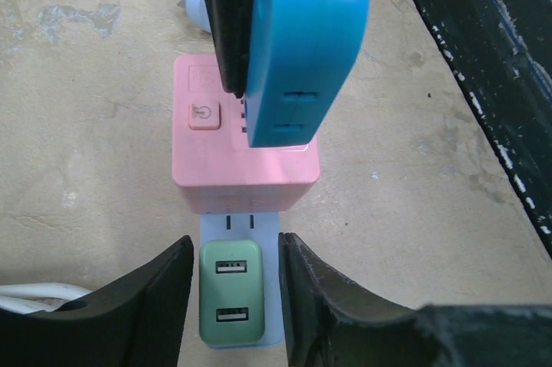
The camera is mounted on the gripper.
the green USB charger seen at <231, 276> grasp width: 2.5 centimetres.
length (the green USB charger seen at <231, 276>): 3.9 centimetres.
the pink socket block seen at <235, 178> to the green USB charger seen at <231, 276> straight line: 3.9 centimetres.
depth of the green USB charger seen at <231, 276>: 13.0 centimetres.
